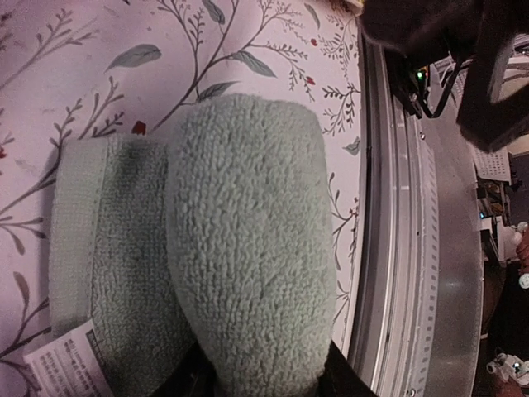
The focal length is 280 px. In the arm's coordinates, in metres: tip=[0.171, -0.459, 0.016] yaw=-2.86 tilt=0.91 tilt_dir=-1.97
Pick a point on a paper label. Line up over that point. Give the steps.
Paper label: pixel (62, 364)
Spot straight below the gripper: (234, 327)
Gap right in the picture: about -0.069 m
Gap up in the picture: about -0.008 m
Picture right, in the arm's axes = (cos(yaw), sin(yaw)) = (cos(-2.86), sin(-2.86)) = (-0.961, -0.278)
Picture up, in the arm's axes = (-sin(yaw), cos(yaw)) = (0.278, -0.961)
Move = gap right * picture right + gap up * picture up = -0.069 * (-0.961, -0.278) + (-0.008) * (0.278, -0.961) = (0.064, 0.027) m
Goal = tip + move = (0.171, -0.459) + (0.064, 0.027) = (0.235, -0.432) m
Distance to move = sqrt(0.064^2 + 0.027^2) = 0.069 m
Lined up to begin with (within 0.02 m)? 0.069 >= 0.02, so no
